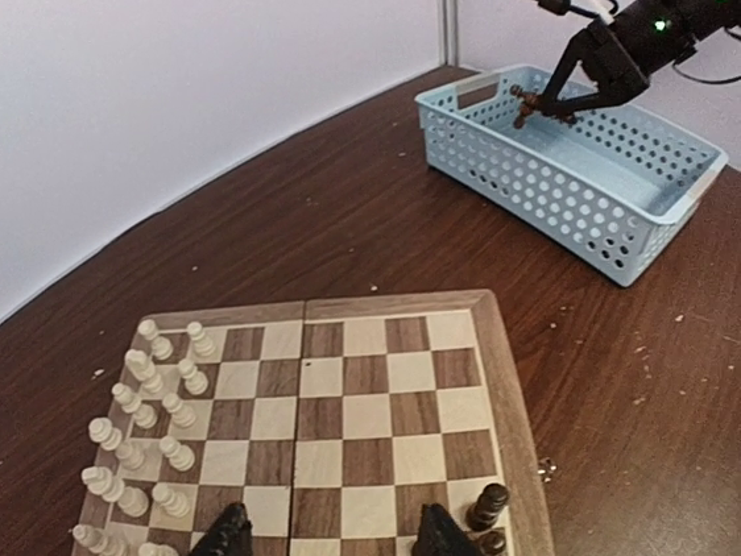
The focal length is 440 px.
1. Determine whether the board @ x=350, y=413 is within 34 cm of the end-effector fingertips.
Yes
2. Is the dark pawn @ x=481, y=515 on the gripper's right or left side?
Right
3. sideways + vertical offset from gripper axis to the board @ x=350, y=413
Right 0.9 cm, then down 9.1 cm
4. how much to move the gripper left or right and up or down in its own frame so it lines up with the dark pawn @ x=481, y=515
Right 7.3 cm, then down 9.3 cm
